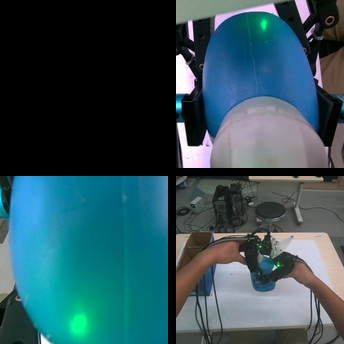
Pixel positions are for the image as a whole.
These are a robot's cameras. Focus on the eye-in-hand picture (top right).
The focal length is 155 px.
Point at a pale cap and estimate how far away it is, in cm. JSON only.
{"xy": [268, 136], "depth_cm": 5.3}
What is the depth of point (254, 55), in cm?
7.4
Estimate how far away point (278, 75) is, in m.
0.073
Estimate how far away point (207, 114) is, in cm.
8.3
